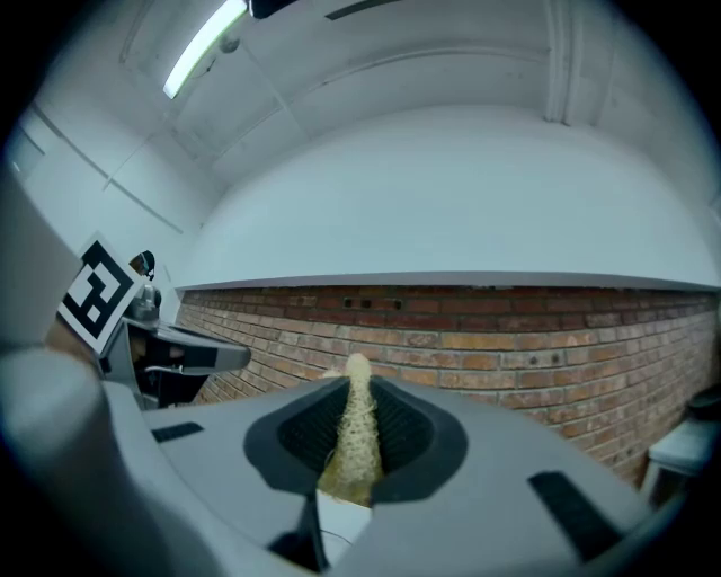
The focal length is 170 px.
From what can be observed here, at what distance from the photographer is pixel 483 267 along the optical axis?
39.8 centimetres

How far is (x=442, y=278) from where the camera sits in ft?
1.556

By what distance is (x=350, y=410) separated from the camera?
0.312 ft

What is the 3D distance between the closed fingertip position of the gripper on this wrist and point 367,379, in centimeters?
1.4

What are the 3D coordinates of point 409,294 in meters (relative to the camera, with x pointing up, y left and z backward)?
(-0.011, -0.167, -0.585)

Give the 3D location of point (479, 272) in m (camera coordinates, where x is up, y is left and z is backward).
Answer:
(0.053, -0.318, -0.406)

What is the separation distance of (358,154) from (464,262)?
904 millimetres

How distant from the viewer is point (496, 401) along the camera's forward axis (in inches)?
14.24

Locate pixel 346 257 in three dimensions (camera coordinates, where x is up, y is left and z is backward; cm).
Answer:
(11.5, 5.3, -56.5)

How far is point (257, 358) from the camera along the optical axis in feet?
2.318

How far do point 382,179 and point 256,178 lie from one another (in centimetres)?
163.8

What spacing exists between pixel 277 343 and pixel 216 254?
38.26 inches

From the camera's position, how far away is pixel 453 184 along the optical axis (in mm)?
538

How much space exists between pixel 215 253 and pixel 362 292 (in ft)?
4.157

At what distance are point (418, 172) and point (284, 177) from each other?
105.2 centimetres

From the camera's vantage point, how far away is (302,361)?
62.5 centimetres

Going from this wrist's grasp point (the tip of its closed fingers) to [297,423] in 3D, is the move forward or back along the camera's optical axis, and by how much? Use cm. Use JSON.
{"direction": "back", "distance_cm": 5.1}

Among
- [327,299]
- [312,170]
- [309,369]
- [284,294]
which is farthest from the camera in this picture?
[312,170]

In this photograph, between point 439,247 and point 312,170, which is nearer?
point 439,247

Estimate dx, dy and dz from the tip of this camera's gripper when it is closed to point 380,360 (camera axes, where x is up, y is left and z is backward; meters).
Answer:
(-0.171, -0.066, -0.425)

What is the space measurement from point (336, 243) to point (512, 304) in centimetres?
64.2

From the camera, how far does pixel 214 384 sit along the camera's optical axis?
2.449 ft

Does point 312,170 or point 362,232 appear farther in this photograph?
point 312,170

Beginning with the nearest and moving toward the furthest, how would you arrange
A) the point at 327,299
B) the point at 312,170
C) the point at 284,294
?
the point at 327,299 < the point at 284,294 < the point at 312,170

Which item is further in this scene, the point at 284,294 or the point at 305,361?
the point at 284,294

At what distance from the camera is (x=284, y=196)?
37.44 inches

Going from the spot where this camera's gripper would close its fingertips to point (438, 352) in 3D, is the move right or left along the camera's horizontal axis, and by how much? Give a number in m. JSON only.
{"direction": "right", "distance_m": 0.243}
